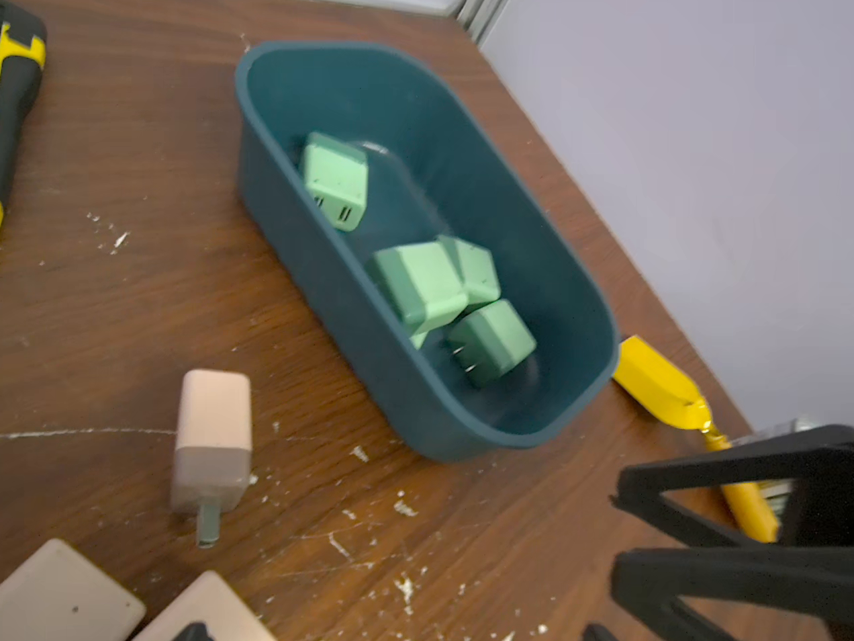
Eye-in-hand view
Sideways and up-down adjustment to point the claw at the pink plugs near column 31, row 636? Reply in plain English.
10.9 cm left and 3.9 cm down.
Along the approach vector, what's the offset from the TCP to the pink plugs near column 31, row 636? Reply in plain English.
2.6 cm from the fingertips.
